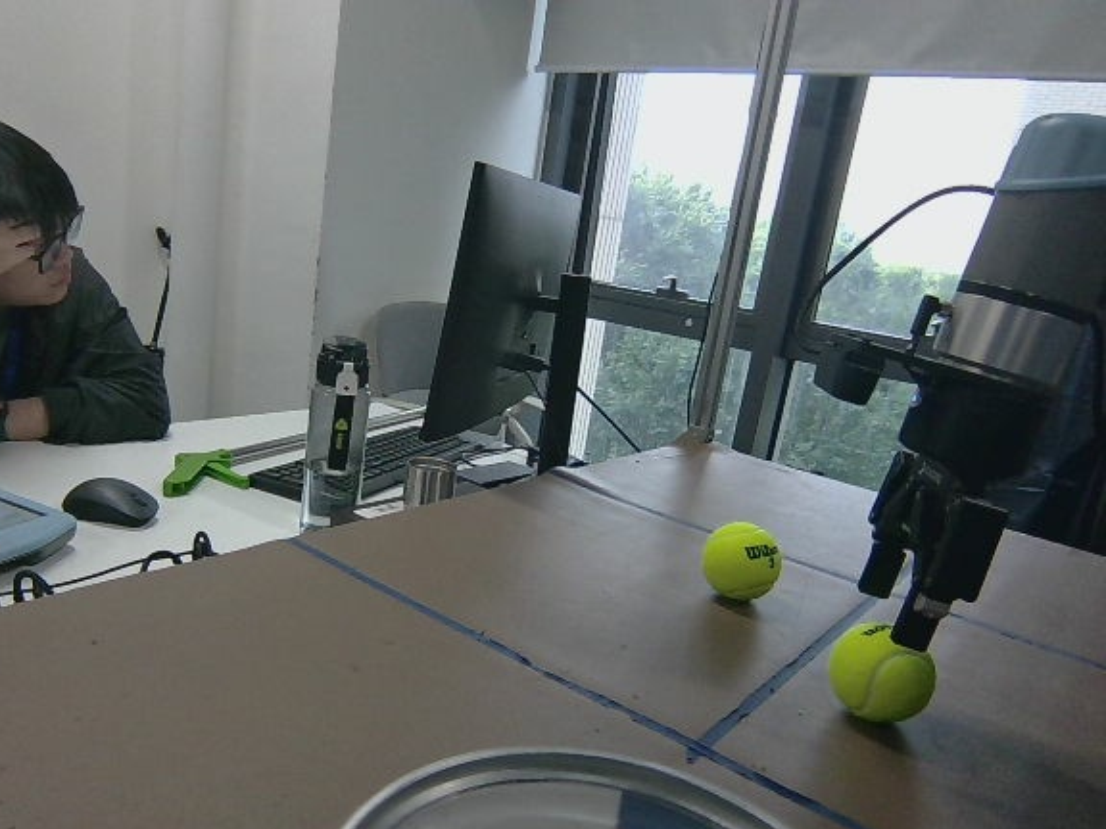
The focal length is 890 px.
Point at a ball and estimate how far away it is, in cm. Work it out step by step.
Position in the image: (882, 680)
Edge pixels: (853, 713), (901, 645)
Size in the image = √((901 − 853)² + (713 − 645)²) = 83 px
True size ≈ 5.6 cm
Depth = focal length × true size ÷ size in the image = 890 × 5.6 ÷ 83 = 60.0 cm
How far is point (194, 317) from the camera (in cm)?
261.1
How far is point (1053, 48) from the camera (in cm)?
197.9
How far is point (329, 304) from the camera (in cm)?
236.9
